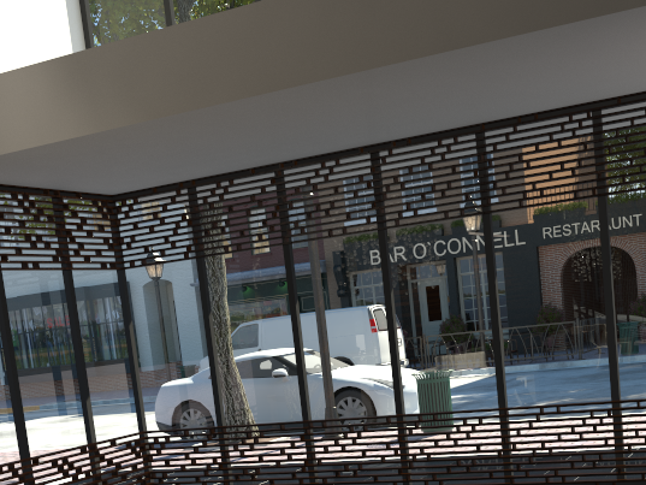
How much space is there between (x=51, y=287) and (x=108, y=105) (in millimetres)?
2501

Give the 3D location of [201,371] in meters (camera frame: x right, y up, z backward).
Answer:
(-1.09, -1.14, -9.25)

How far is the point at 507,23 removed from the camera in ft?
18.7

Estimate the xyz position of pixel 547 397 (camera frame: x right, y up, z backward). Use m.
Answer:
(1.72, -1.17, -7.86)

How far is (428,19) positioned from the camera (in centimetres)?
590

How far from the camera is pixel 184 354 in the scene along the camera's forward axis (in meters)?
9.33

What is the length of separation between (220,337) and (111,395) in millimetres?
1135

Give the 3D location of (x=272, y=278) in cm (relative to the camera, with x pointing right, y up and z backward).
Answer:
(-43, -31, -895)

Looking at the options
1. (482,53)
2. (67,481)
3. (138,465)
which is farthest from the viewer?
(138,465)

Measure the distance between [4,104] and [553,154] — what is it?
3825mm

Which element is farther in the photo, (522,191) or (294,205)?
(294,205)

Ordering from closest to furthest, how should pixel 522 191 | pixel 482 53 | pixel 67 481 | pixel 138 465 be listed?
pixel 482 53, pixel 522 191, pixel 67 481, pixel 138 465

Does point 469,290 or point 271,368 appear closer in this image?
point 469,290

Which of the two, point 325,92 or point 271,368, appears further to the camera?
point 271,368

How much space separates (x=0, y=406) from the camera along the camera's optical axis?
8037 millimetres

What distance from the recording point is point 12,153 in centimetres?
722

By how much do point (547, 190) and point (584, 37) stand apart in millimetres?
2170

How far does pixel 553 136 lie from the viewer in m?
7.92

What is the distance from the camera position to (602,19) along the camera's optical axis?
219 inches

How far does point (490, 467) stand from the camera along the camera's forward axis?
8041 millimetres

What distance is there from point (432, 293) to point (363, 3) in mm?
2857

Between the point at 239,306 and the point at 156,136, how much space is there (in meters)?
2.27

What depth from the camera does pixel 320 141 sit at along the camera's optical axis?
8093 millimetres
